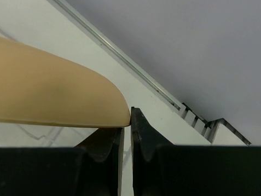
Which way should I jog the tool to line it up with the round orange-yellow plastic plate near (x=25, y=94), left or right? left
